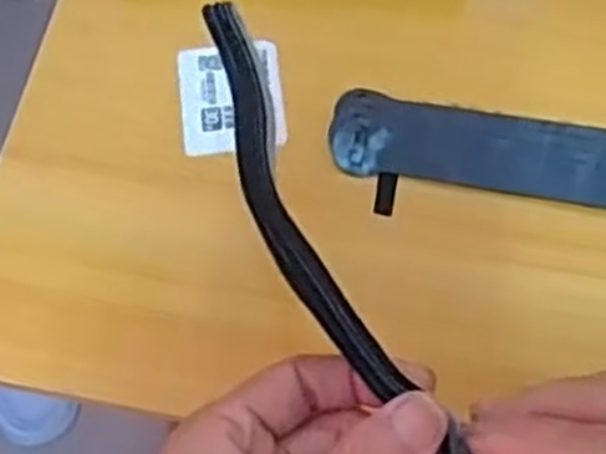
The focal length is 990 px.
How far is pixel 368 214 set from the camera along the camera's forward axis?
1.498 feet

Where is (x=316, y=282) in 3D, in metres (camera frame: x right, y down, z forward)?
(0.004, 0.017, 0.298)

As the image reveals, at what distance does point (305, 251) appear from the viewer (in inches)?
11.96

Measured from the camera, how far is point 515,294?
442 mm

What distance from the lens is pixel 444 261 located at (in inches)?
17.74

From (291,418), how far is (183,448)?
0.115ft

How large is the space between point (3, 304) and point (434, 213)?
19.9cm

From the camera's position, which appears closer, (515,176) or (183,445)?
(183,445)

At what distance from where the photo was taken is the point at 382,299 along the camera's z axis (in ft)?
1.439

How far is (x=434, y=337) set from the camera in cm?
43.1

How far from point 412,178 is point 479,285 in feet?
0.196

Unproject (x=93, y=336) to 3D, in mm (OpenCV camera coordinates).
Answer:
(-93, 48, 447)

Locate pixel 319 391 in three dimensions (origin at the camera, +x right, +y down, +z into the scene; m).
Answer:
(0.005, 0.050, 0.306)

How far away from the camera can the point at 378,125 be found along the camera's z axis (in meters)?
0.469

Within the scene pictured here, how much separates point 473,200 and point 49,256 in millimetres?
198

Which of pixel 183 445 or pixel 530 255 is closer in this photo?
pixel 183 445

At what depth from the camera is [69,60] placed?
1.587ft

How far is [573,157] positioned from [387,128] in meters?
0.088

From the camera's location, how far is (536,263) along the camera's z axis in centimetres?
45.0

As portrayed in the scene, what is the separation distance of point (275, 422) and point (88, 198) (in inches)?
8.18
